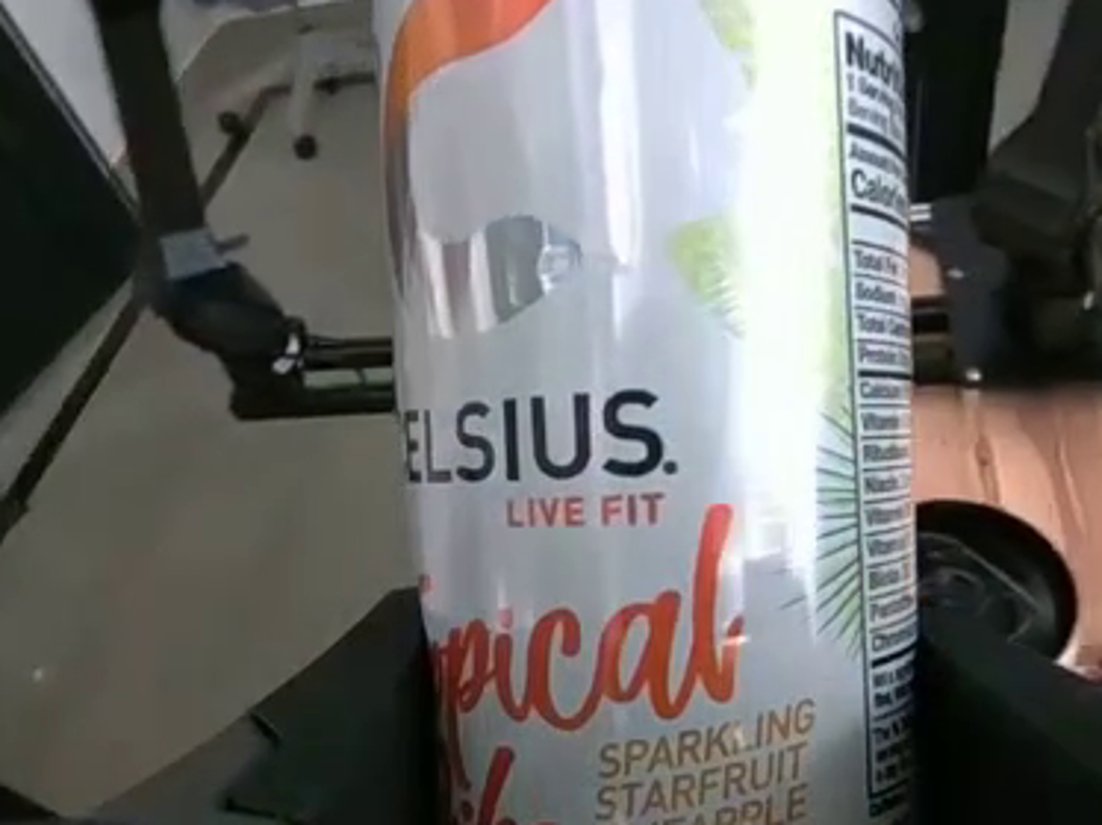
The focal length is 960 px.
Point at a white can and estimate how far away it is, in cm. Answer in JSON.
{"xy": [649, 154], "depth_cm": 7.7}
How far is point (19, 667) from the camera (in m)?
1.788
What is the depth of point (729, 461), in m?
0.078
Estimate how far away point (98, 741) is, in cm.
164.2
